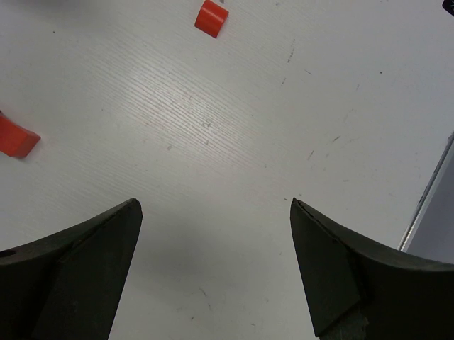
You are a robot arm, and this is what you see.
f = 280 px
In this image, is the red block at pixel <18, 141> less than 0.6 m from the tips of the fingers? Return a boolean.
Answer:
true
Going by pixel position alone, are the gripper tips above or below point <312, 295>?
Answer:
above
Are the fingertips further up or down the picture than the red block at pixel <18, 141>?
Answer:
down
